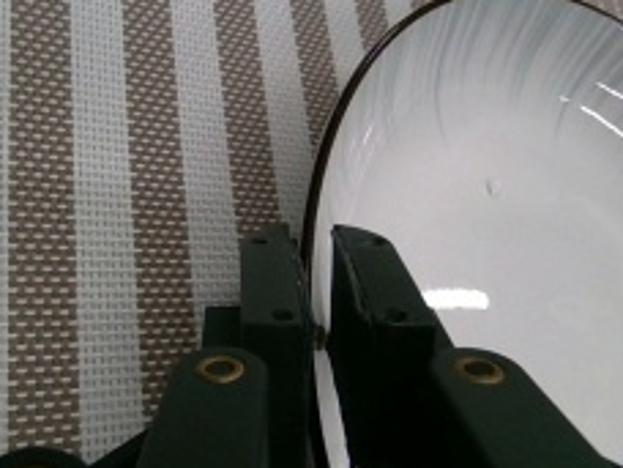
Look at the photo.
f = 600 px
Need the farther of the plate at [558, 255] and point [424, 359] from the camera.

plate at [558, 255]

What's the camera depth reading for point [12, 36]? Report lengths in cm. A rough figure will do. Leave out the unit.

11

How far off is point [547, 97] from whoever took this picture? Report lengths in cm. A rough figure will do. Leave out the unit.

17

